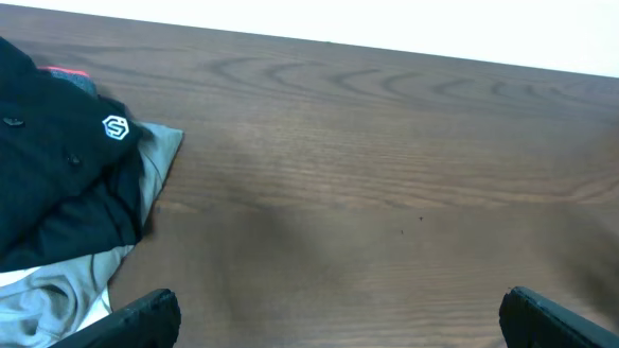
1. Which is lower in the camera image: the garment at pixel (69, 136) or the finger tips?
The finger tips.
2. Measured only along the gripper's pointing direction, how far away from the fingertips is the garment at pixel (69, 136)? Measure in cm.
Approx. 19.8cm.
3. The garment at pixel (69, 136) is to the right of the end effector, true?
No.
